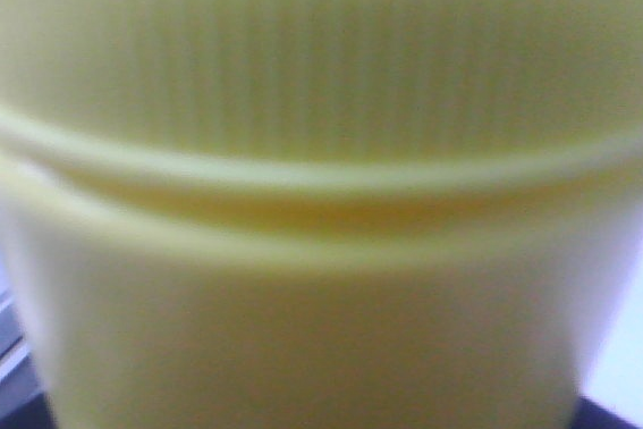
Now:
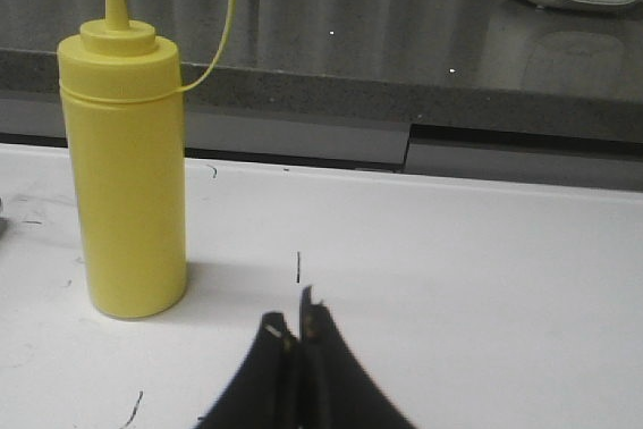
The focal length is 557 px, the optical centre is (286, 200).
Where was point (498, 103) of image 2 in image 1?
out of view
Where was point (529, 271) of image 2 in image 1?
out of view
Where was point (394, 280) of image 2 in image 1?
out of view
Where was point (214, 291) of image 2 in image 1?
out of view
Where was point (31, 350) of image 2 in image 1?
out of view
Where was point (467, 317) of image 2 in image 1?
out of view
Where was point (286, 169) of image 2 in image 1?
out of view
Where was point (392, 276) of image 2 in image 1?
out of view
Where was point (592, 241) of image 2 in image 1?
out of view
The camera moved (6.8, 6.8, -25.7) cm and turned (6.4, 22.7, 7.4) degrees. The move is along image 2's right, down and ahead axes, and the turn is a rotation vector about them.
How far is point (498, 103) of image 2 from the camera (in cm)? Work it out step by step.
In image 1: out of view, so can't triangulate
Depth ~ 50.8 cm
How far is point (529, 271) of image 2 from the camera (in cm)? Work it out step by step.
In image 1: out of view, so can't triangulate
Depth ~ 43.2 cm
